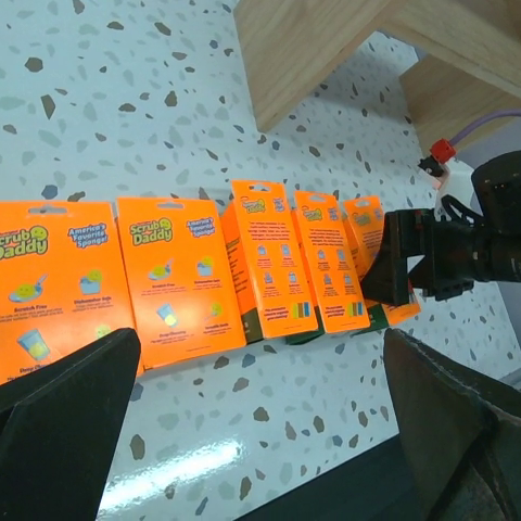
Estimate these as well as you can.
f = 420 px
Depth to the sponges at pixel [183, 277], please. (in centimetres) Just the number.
38.5
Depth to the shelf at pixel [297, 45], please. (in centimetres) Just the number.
49.6
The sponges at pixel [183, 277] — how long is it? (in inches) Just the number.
6.0
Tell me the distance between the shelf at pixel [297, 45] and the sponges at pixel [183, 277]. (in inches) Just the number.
12.2
